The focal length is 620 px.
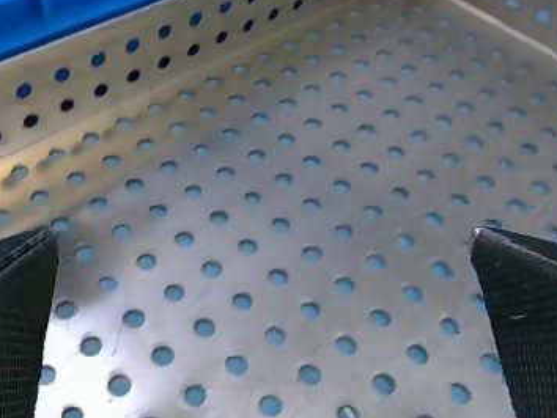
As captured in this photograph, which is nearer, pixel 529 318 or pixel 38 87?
pixel 529 318

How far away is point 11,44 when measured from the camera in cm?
19.5

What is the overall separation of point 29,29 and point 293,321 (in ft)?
0.425

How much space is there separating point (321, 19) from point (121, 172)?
0.132m

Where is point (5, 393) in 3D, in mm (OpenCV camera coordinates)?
(-32, 22, 71)

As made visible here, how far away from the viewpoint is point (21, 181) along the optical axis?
0.206 metres

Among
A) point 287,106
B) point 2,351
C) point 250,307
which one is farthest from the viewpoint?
point 287,106

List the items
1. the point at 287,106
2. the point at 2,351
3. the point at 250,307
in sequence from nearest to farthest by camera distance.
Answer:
1. the point at 2,351
2. the point at 250,307
3. the point at 287,106

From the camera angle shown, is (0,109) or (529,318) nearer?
(529,318)

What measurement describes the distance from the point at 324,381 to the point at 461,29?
0.194 m

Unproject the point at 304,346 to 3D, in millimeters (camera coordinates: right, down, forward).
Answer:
(7, 40, 184)

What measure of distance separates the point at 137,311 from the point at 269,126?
9.3 centimetres

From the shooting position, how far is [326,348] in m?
0.185

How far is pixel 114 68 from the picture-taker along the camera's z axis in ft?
0.732

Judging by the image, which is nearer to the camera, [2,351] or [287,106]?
[2,351]

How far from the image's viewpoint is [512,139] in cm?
25.5

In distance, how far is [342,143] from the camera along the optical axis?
24.2cm

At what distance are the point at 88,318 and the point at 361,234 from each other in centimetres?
9.3

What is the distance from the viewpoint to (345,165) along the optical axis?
233 mm

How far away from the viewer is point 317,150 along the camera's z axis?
236mm

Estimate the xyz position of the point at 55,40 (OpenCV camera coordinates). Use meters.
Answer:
(-0.074, -0.056, 0.197)

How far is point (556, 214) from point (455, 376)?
0.264 ft

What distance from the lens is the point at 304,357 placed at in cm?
18.2
